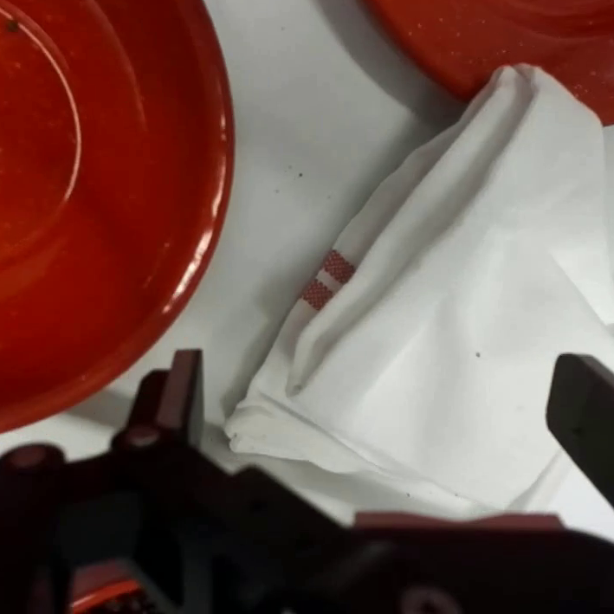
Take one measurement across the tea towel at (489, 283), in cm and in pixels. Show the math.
True size ~ 17.4 cm
Opposite edges: (360, 473), (600, 122)
Apparent size = sqrt((600 - 360)**2 + (473 - 122)**2) = 425 px
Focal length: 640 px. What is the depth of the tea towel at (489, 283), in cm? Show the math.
Depth = focal length * true size / apparent size = 640 * 17.4 / 425 = 26.2 cm
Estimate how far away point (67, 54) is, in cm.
20.8
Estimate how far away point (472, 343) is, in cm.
24.2
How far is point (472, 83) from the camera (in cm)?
23.4
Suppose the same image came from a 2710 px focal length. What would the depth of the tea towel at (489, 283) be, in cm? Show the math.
Depth = focal length * true size / apparent size = 2710 * 17.4 / 425 = 111.0 cm
